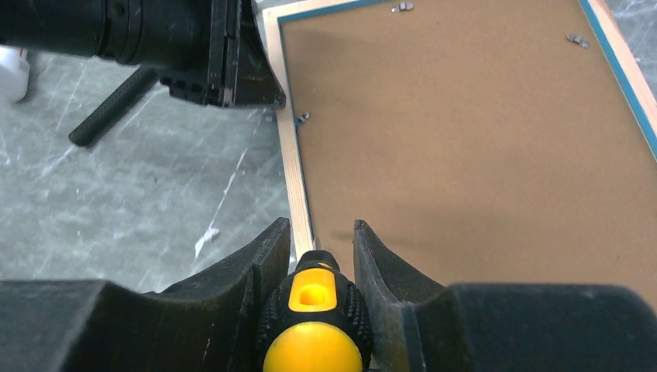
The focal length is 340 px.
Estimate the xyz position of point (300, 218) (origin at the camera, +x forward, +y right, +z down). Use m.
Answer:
(0.300, -0.030, 0.030)

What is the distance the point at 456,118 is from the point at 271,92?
0.172 meters

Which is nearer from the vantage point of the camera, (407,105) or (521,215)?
(521,215)

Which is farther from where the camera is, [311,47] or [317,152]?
[311,47]

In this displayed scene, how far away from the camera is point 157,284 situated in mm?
306

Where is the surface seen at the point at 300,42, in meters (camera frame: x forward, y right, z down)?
(0.354, -0.036, -0.150)

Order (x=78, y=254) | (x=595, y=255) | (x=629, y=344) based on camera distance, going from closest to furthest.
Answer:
(x=629, y=344) < (x=595, y=255) < (x=78, y=254)

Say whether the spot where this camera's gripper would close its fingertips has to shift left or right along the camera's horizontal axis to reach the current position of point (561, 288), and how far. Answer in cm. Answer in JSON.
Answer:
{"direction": "right", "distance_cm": 2.8}

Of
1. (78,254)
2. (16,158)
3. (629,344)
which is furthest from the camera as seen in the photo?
(16,158)

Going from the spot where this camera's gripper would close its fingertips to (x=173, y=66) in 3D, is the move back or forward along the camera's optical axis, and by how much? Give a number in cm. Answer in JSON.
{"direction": "forward", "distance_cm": 8.1}

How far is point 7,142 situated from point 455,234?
474mm

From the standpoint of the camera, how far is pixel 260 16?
0.379m

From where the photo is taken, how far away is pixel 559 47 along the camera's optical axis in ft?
1.070

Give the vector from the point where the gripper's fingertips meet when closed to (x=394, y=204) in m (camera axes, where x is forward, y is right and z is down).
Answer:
(0.149, 0.059, -0.001)

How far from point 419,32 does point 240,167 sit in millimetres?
228

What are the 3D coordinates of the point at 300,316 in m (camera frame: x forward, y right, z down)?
(0.083, -0.008, 0.033)

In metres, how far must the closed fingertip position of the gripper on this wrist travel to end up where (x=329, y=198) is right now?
0.156

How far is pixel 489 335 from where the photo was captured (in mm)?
30

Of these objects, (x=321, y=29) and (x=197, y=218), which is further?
(x=321, y=29)

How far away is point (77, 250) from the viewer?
0.322m

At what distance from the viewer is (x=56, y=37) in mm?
172

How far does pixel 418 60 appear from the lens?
0.335 meters

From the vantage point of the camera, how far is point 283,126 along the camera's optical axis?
0.331 m

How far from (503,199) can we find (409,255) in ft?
0.315

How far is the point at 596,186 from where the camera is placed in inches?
11.30

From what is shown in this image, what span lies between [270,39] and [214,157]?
0.139 m

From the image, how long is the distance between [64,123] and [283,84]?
9.72 inches
